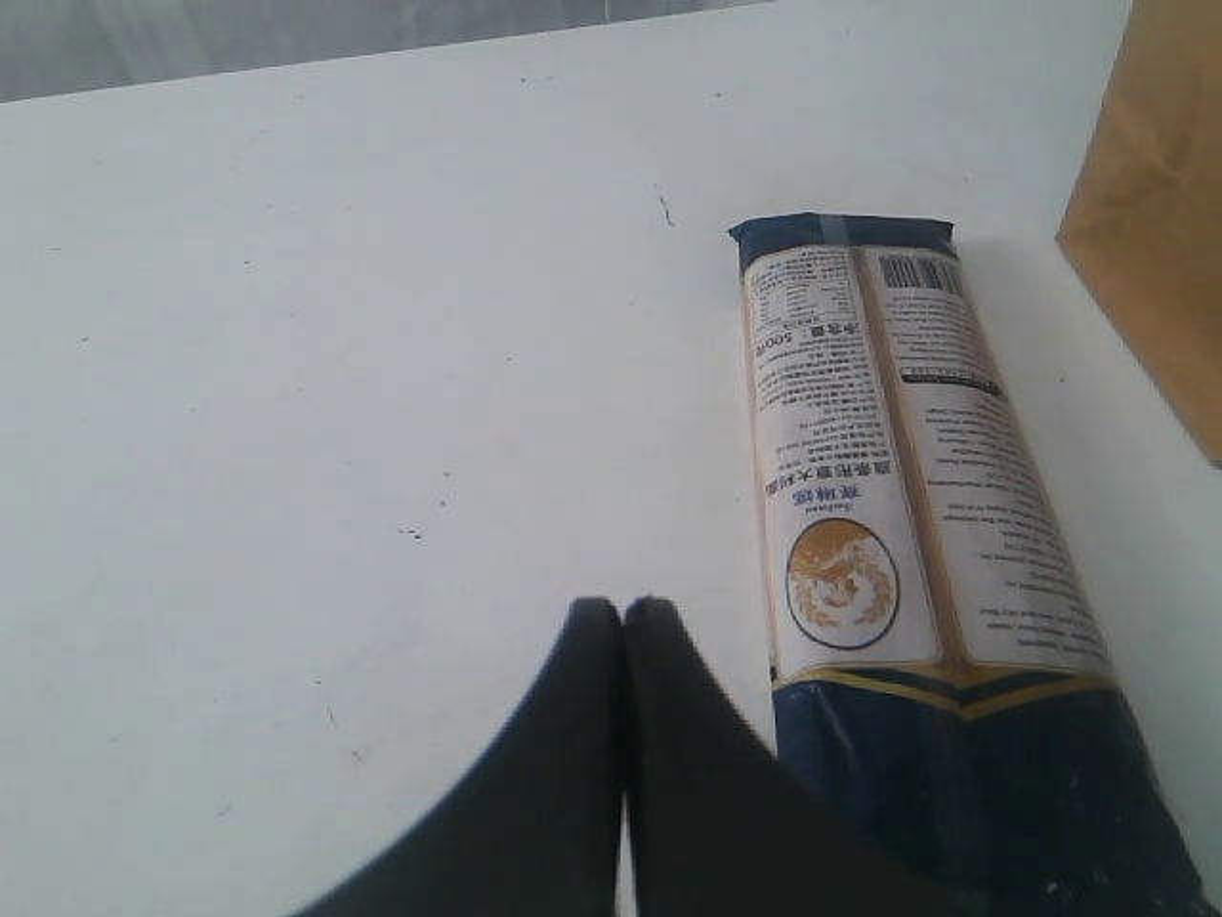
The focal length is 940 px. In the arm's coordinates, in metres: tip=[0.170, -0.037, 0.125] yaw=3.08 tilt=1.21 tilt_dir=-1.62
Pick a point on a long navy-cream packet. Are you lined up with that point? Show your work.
Long navy-cream packet: pixel (898, 497)
Spot straight below the gripper: below the image
Error right in the image ≈ 0.077 m
Error up in the image ≈ 0.117 m
Image right, in the arm's axes = (cos(yaw), sin(yaw)) = (cos(3.08), sin(3.08)) = (-0.998, 0.062)
Image up, in the arm's axes = (-sin(yaw), cos(yaw)) = (-0.062, -0.998)
Move = error right · image right + error up · image up = 0.077 · (-0.998, 0.062) + 0.117 · (-0.062, -0.998) = (-0.084, -0.112) m
Goal = tip + move = (0.170, -0.037) + (-0.084, -0.112) = (0.086, -0.149) m
Length of the move = √((-0.084)² + (-0.112)²) = 0.140 m
Lined up (within 0.02 m)? 0.140 ≥ 0.02, so no
